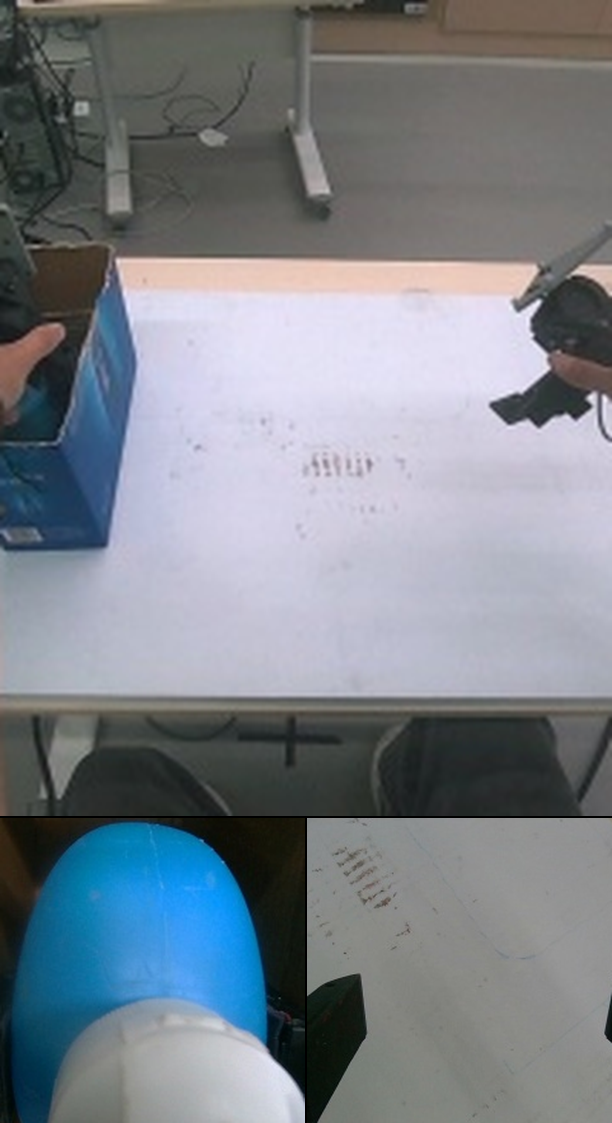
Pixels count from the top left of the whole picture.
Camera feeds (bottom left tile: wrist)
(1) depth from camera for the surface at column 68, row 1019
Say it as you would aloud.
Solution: Seven centimetres
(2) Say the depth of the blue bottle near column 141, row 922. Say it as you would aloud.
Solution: Seven centimetres
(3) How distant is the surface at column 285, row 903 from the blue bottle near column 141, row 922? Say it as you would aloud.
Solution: Six centimetres
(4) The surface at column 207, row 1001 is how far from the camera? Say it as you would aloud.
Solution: Seven centimetres
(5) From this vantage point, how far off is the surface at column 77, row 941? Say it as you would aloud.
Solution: Seven centimetres
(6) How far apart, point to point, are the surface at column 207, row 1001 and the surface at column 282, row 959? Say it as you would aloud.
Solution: Three centimetres
